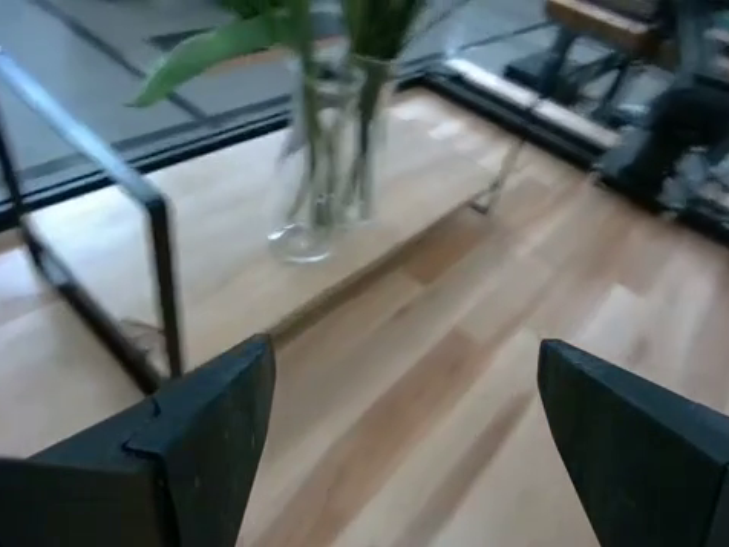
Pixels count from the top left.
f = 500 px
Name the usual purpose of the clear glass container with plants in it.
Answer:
Holding cut flowers or stems.
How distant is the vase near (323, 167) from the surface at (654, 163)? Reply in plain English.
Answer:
The distance separating the surface at (654, 163) and the vase near (323, 167) is roughly 49 cm.
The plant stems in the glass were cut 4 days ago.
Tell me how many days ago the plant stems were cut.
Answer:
The plant stems were cut 4 days ago.
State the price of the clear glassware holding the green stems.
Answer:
Can't tell from the photo.
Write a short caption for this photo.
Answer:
Green stems in glass on a wooden shelf
